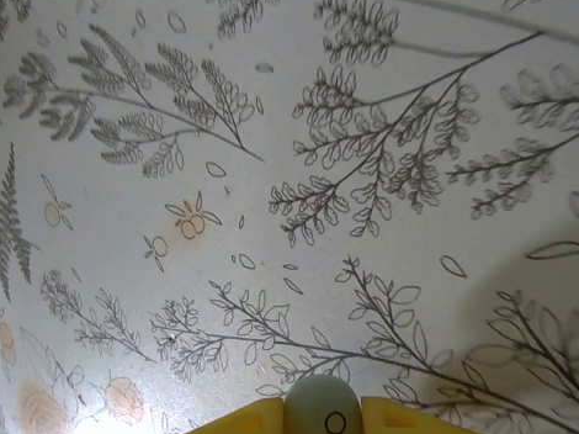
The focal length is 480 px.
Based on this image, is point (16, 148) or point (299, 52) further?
point (16, 148)

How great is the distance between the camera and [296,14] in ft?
0.333

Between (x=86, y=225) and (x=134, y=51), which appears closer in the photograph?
(x=134, y=51)

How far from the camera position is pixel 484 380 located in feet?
0.288

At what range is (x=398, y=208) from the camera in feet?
0.308

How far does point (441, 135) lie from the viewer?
0.087 metres

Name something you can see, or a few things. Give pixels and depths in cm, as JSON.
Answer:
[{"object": "desk", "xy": [412, 130], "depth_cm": 9.0}]

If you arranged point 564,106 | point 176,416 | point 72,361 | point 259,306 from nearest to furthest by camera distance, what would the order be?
point 564,106
point 259,306
point 176,416
point 72,361

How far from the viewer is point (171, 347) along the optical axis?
0.138m

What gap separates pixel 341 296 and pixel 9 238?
139mm

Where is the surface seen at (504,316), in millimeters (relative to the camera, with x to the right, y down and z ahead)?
(39, 18, 84)

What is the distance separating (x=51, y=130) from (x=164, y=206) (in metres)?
0.055

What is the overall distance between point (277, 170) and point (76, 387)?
0.119 meters

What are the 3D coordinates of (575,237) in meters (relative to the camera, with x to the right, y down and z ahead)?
(0.047, 0.003, 0.076)

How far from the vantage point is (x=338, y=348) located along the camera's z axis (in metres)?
0.106

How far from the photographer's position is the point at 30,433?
0.196 metres

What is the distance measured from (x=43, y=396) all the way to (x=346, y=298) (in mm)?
144

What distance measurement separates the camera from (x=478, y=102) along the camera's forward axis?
3.26 inches
